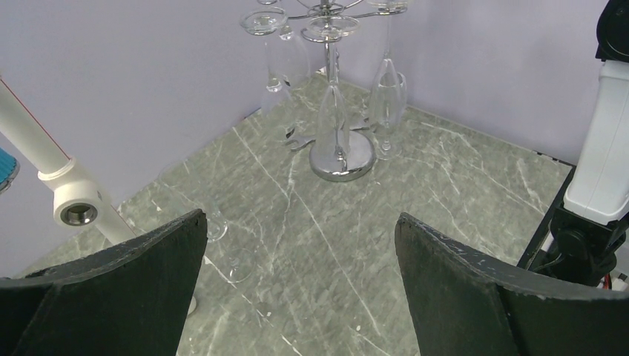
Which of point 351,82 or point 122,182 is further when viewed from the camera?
point 351,82

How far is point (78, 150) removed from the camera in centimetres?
61.8

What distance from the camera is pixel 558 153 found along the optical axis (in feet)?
2.22

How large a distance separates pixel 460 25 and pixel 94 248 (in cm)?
88.0

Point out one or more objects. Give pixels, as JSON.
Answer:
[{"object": "wine glass rack", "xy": [341, 159]}]

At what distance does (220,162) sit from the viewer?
0.77 meters

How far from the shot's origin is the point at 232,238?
61.8cm

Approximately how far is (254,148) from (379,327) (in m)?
0.49

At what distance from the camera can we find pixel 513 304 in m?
0.06

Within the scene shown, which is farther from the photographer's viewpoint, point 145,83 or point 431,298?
point 145,83

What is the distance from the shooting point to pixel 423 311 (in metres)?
0.11

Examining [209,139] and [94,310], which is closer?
[94,310]

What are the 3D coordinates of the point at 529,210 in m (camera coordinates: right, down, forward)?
(0.391, 0.055, 0.575)

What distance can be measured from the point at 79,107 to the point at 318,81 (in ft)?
1.98

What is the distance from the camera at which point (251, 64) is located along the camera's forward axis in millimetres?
824

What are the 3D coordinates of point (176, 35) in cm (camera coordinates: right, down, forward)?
(-28.5, -29.8, 65.8)

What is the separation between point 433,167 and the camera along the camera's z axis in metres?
0.67

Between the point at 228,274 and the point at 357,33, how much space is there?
685mm
